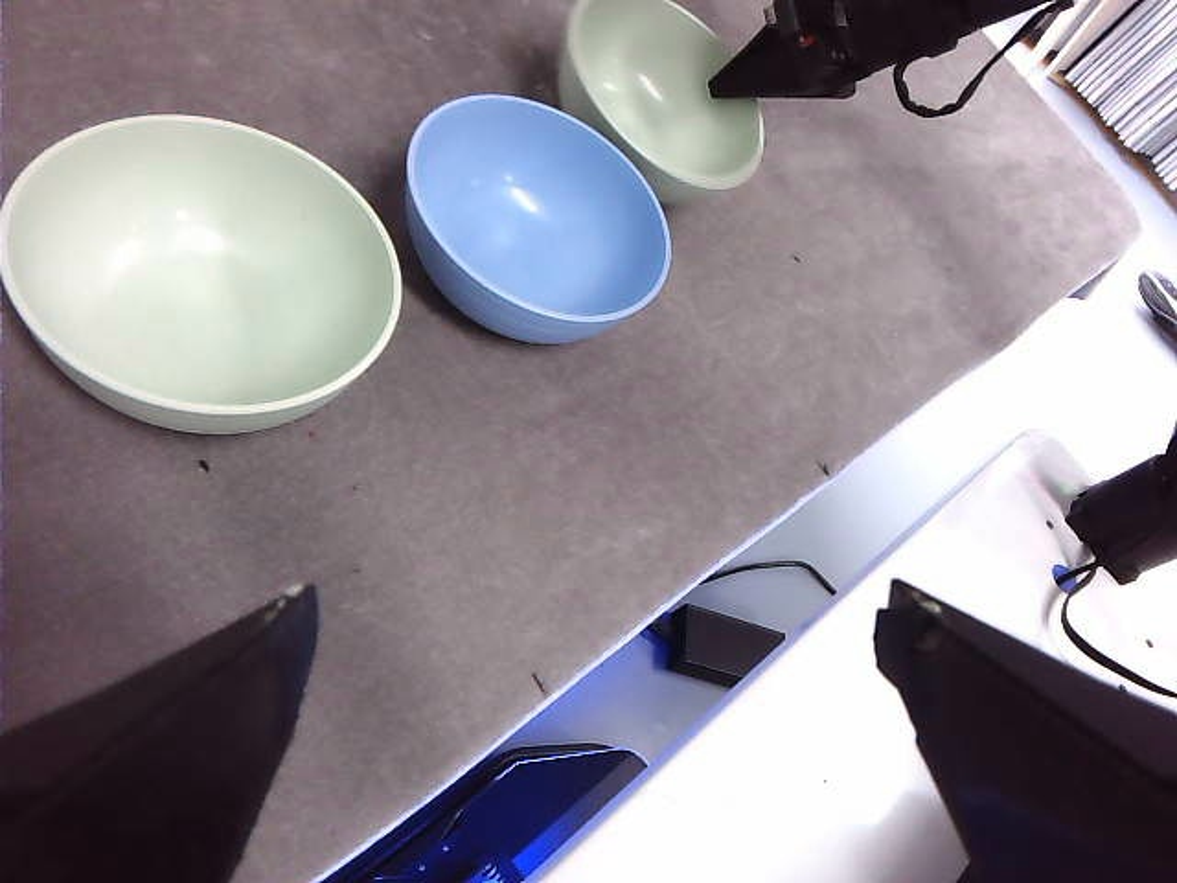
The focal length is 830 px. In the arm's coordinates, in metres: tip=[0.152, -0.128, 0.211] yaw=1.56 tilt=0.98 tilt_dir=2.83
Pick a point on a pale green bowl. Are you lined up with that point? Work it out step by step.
Pale green bowl: at (194, 267)
Where the gripper would land if lowered vertically: (368, 808)
Error right in the image ~ -0.105 m
Error up in the image ~ 0.207 m
Image right, in the arm's axes = (cos(yaw), sin(yaw)) = (cos(1.56), sin(1.56)) = (0.011, 1.000)
Image up, in the arm's axes = (-sin(yaw), cos(yaw)) = (-1.000, 0.011)
Move = error right * image right + error up * image up = -0.105 * (0.011, 1.000) + 0.207 * (-1.000, 0.011) = (-0.208, -0.103) m
New position = tip + move = (0.152, -0.128) + (-0.208, -0.103) = (-0.056, -0.231) m
Length of the move = sqrt((-0.208)**2 + (-0.103)**2) = 0.232 m
Lined up (within 0.02 m)? 0.232 >= 0.02, so no
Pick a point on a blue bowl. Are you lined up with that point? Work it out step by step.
Blue bowl: at (537, 229)
Where the gripper would land if lowered vertically: (368, 808)
Error right in the image ~ 0.048 m
Error up in the image ~ 0.299 m
Image right, in the arm's axes = (cos(yaw), sin(yaw)) = (cos(1.56), sin(1.56)) = (0.011, 1.000)
Image up, in the arm's axes = (-sin(yaw), cos(yaw)) = (-1.000, 0.011)
Move = error right * image right + error up * image up = 0.048 * (0.011, 1.000) + 0.299 * (-1.000, 0.011) = (-0.298, 0.051) m
New position = tip + move = (0.152, -0.128) + (-0.298, 0.051) = (-0.146, -0.077) m
Length of the move = sqrt((-0.298)**2 + 0.051**2) = 0.302 m
Lined up (within 0.02 m)? 0.302 >= 0.02, so no
